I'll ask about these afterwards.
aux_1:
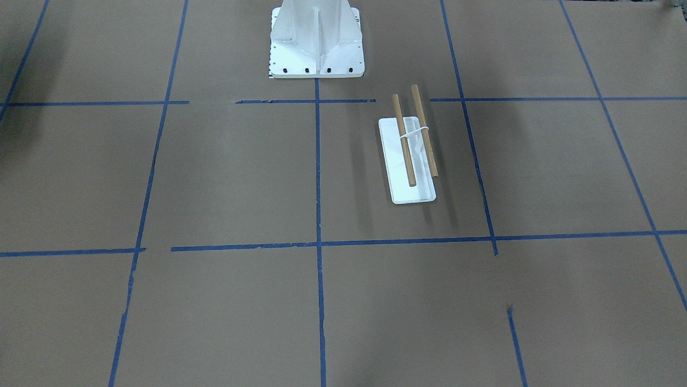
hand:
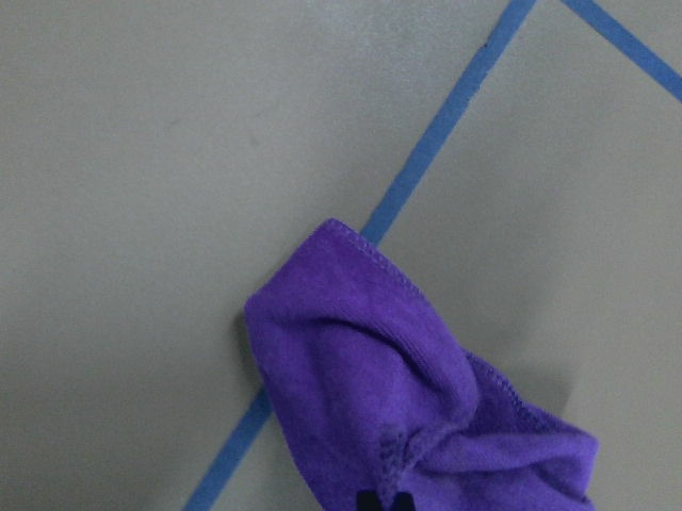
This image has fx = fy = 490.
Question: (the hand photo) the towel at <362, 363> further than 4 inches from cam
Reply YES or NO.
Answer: YES

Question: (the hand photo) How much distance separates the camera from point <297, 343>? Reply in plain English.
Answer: The depth is 7.6 inches.

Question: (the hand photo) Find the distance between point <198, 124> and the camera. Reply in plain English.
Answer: Estimated at 7.9 inches.

